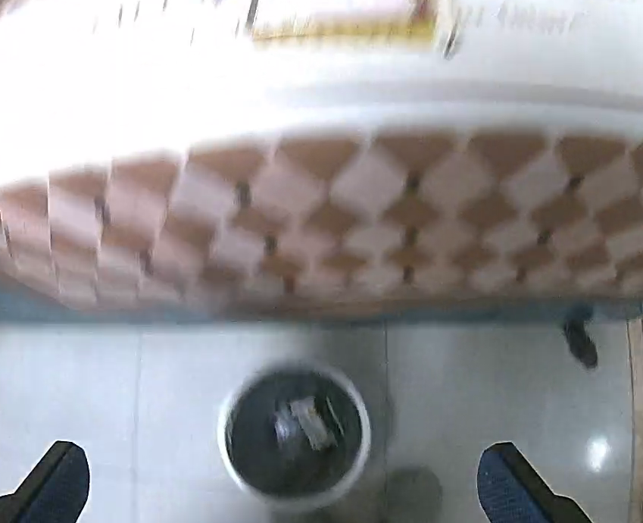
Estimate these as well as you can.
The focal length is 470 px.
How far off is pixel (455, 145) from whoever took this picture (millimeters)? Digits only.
263

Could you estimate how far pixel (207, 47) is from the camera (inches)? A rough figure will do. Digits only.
12

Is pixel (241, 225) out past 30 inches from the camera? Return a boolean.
false

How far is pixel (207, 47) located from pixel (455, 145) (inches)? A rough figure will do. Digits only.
7

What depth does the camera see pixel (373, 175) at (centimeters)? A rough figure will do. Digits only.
29

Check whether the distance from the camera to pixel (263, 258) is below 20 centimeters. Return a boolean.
false

